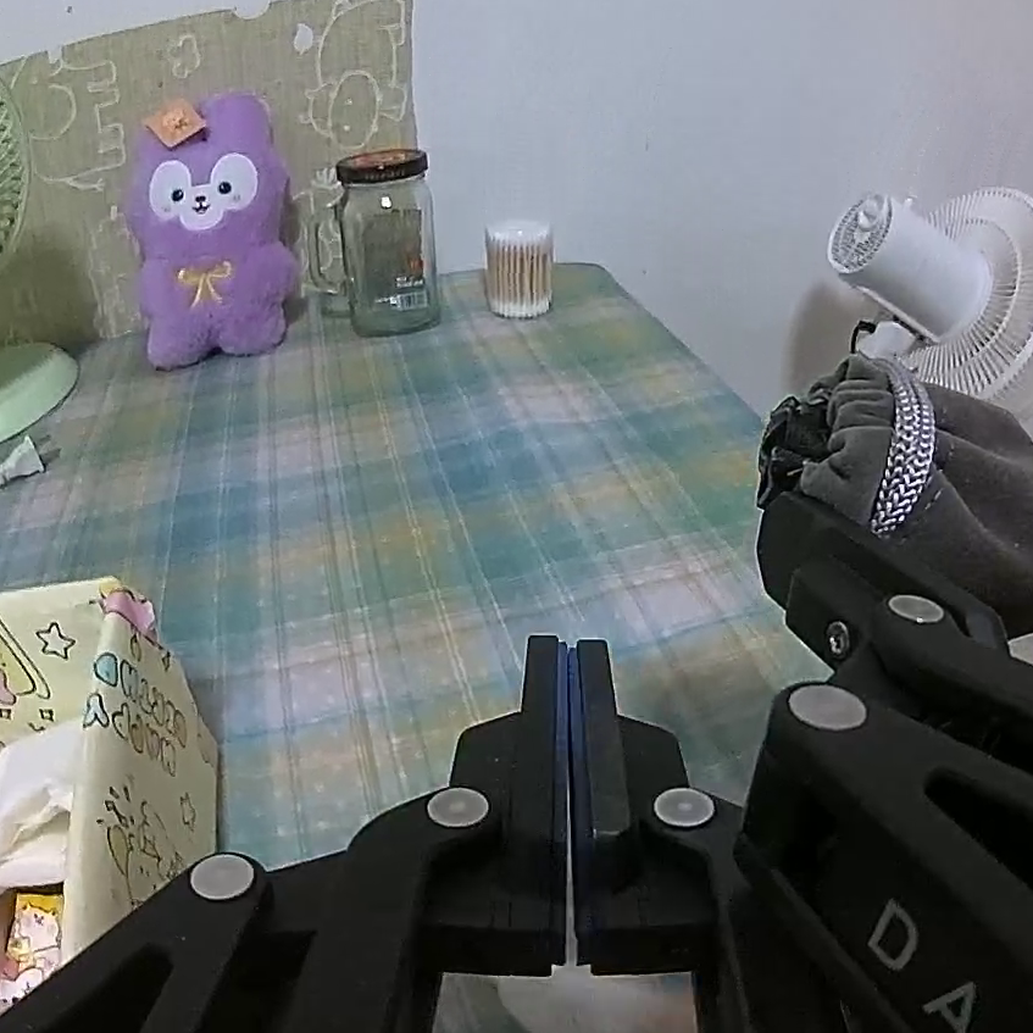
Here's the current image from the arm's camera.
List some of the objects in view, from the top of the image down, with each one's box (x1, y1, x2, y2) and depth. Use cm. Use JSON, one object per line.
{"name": "purple plush toy", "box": [126, 94, 300, 368], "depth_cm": 51.4}
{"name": "glass jar", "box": [335, 149, 440, 335], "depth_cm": 54.1}
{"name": "cotton swab container", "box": [484, 220, 552, 318], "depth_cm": 58.4}

